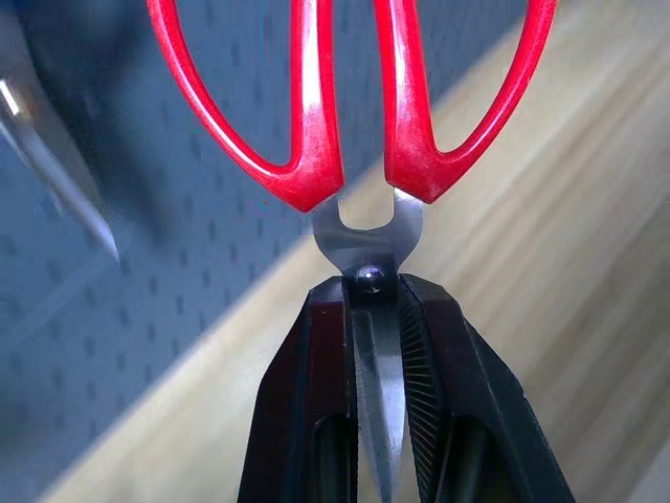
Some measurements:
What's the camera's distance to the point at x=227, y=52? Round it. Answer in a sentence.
Along the camera's viewing axis, the point at x=227, y=52 is 21 cm out.
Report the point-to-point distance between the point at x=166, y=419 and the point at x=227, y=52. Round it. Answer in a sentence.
The Euclidean distance from the point at x=166, y=419 to the point at x=227, y=52 measures 23 cm.
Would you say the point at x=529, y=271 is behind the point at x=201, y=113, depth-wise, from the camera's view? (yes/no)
yes
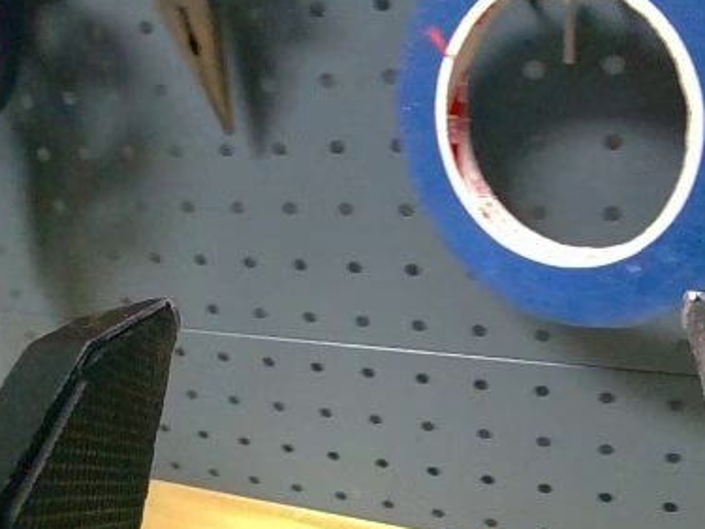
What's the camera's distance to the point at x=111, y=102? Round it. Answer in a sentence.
Along the camera's viewing axis, the point at x=111, y=102 is 30 cm out.
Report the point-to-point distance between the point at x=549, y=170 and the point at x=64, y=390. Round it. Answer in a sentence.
The Euclidean distance from the point at x=549, y=170 to the point at x=64, y=390 measures 20 cm.
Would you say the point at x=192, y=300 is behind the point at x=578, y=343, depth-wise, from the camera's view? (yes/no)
yes
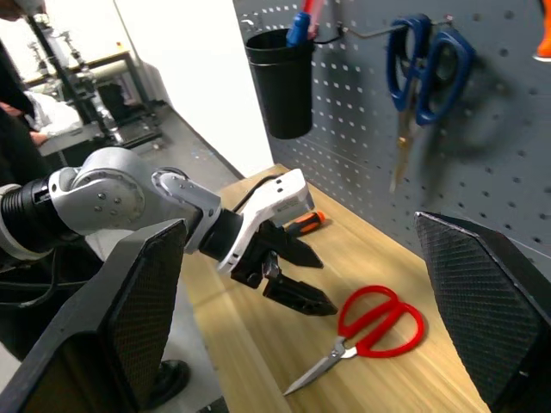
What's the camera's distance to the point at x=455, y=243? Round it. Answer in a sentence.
Along the camera's viewing axis, the point at x=455, y=243 is 8 cm out.
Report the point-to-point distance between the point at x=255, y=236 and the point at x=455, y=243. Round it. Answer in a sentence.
The Euclidean distance from the point at x=255, y=236 to the point at x=455, y=243 measures 24 cm.
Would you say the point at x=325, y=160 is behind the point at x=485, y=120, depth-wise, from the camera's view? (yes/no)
yes
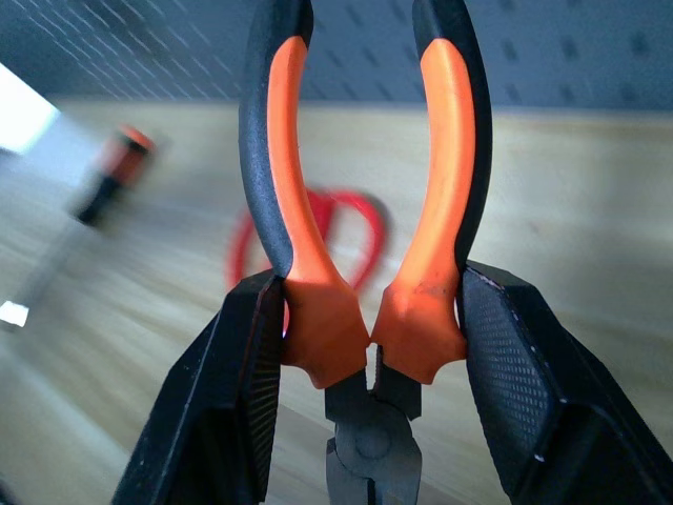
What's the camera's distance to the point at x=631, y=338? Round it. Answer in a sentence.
Along the camera's viewing axis, the point at x=631, y=338 is 15 cm out.
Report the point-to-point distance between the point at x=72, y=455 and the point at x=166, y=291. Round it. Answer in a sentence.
The Euclidean distance from the point at x=72, y=455 to the point at x=166, y=291 measures 11 cm.
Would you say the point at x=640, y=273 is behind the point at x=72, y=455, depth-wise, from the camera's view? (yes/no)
no
